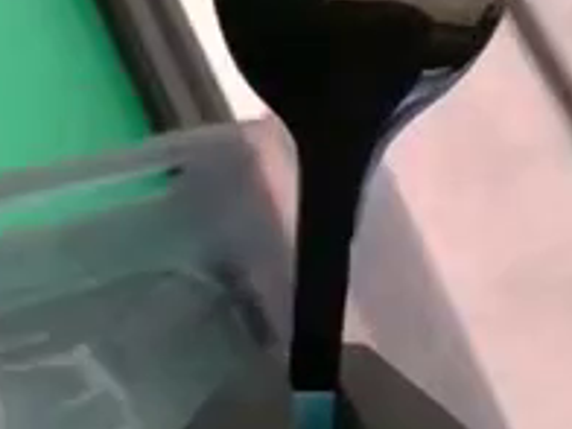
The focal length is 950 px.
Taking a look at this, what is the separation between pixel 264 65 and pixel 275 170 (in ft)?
0.513

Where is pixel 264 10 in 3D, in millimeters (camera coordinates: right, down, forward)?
(-2, -18, 84)

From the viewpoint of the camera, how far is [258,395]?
9.1 cm

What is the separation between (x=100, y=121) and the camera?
29.6 centimetres

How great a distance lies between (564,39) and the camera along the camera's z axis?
1.866 m

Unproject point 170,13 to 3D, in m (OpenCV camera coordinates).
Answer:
(-0.038, -0.065, 0.306)

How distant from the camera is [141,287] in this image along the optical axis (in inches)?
10.69

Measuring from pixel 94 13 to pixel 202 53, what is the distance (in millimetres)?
40

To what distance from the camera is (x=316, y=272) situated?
9.2 centimetres

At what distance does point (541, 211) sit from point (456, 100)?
0.767 ft

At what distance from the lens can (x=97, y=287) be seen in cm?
26.4

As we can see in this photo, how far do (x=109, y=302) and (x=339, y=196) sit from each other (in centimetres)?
18.8

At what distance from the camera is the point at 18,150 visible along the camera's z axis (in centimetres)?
27.9

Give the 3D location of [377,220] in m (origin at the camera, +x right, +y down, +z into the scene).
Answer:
(0.021, 0.001, 0.233)

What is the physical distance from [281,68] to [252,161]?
0.493 ft

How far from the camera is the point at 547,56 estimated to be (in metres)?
1.820

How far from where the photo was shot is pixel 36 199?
0.663 ft
